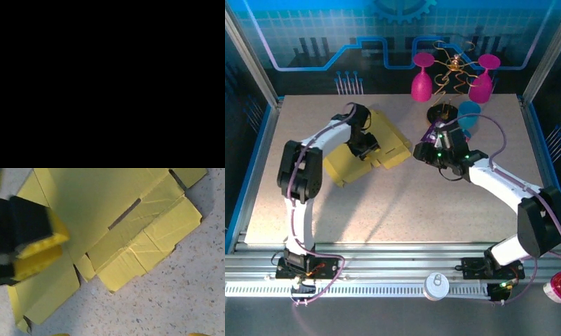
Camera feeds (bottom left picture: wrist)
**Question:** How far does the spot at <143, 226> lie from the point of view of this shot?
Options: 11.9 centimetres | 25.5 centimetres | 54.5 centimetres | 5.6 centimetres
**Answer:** 25.5 centimetres

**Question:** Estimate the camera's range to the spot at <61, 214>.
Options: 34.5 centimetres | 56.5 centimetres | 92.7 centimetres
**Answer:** 34.5 centimetres

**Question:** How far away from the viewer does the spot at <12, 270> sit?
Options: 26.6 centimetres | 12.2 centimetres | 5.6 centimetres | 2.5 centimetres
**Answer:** 26.6 centimetres

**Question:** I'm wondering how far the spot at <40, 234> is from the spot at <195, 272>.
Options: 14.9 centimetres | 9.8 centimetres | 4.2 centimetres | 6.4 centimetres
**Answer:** 14.9 centimetres

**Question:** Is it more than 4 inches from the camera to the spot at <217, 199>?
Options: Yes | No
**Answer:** Yes

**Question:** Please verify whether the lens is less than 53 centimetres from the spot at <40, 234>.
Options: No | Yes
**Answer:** Yes

